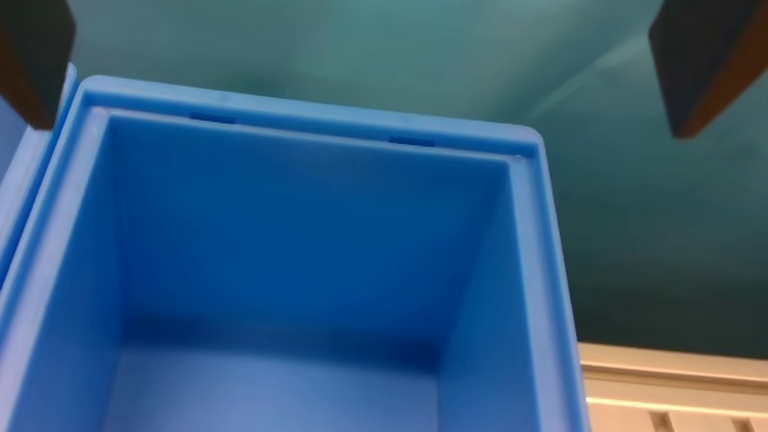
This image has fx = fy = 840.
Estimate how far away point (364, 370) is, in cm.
36.1
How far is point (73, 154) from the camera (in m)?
0.254
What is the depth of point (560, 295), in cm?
23.8
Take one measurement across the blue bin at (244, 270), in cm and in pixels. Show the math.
Real size: about 15.0 cm
Edges: (13, 266), (561, 266)
Apparent size = 561 - 13 = 548 px
